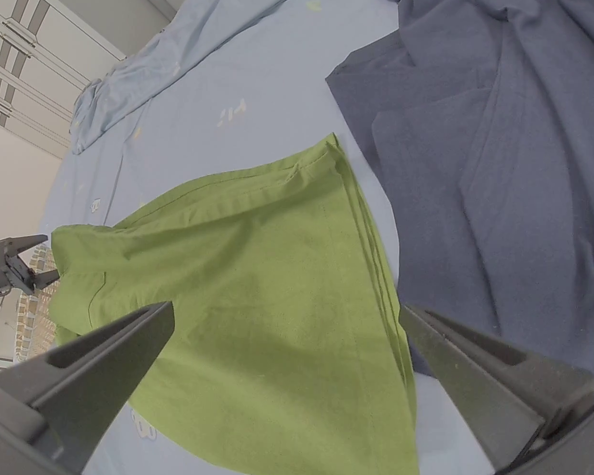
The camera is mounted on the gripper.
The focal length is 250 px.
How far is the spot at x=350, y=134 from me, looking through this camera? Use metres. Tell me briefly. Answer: The spot at x=350, y=134 lies at roughly 0.207 metres from the camera.
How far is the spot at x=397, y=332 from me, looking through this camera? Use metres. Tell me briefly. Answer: The spot at x=397, y=332 lies at roughly 0.150 metres from the camera.
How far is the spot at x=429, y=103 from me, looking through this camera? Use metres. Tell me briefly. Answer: The spot at x=429, y=103 lies at roughly 0.165 metres from the camera.
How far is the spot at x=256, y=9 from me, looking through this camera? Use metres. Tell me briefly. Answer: The spot at x=256, y=9 lies at roughly 0.338 metres from the camera.
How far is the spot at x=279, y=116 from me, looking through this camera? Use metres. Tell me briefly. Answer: The spot at x=279, y=116 lies at roughly 0.253 metres from the camera.
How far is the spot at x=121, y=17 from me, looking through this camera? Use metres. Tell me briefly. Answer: The spot at x=121, y=17 lies at roughly 0.749 metres from the camera.
